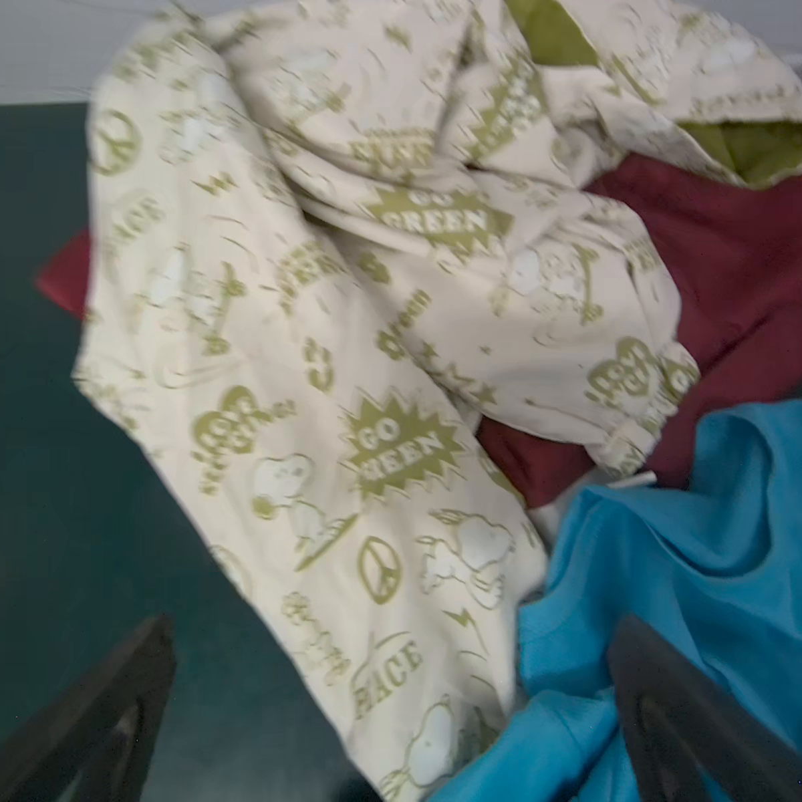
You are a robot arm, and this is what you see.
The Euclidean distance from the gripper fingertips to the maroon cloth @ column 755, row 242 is 343 millimetres.
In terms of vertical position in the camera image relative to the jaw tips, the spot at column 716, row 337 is further up.
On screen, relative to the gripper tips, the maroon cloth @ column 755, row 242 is higher.
